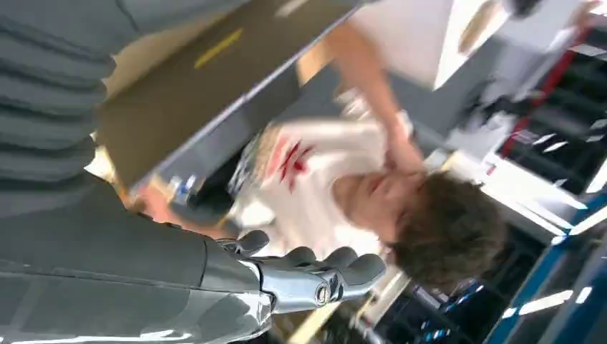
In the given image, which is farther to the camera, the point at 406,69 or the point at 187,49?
the point at 406,69

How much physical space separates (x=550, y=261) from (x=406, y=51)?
5123 millimetres

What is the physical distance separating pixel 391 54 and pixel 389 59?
2.4 cm

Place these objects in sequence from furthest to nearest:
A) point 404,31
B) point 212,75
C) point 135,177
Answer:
point 404,31, point 212,75, point 135,177

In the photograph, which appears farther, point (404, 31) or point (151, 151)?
point (404, 31)

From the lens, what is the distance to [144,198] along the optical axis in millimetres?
565

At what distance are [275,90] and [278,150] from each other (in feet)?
0.661

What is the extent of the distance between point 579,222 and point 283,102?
5.349 metres

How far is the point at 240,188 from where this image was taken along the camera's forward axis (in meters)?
0.915

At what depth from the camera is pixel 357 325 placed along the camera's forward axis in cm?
386.0

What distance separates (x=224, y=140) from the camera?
61.9 cm

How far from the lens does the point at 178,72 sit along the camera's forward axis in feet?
1.288

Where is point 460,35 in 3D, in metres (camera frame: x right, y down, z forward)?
(0.287, -0.254, 0.562)

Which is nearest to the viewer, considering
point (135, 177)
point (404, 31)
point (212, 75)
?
point (135, 177)

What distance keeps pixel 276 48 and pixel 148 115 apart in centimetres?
15.7

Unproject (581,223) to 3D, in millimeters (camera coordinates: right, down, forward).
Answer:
(3858, 678, 4260)

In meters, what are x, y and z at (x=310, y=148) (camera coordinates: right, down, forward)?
(0.017, -0.066, 0.800)

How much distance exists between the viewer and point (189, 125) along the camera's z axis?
289 mm

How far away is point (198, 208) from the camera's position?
86.0 cm

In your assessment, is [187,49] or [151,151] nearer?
[151,151]

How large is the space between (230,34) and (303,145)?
417 millimetres

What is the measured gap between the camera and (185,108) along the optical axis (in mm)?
316

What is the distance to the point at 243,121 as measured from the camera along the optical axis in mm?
633
